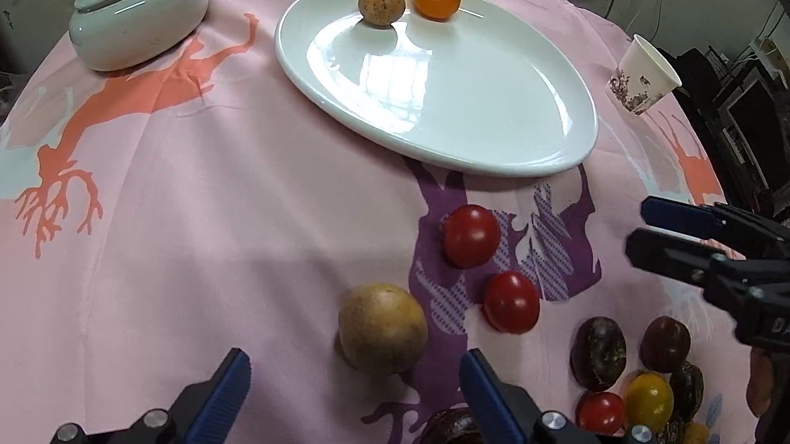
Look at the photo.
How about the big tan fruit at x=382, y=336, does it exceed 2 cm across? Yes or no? Yes
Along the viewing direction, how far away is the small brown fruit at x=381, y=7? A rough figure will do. 22 cm
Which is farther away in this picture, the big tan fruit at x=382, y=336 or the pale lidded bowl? The pale lidded bowl
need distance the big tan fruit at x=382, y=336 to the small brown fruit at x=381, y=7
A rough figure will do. 25 cm
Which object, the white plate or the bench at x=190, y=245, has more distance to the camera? The white plate
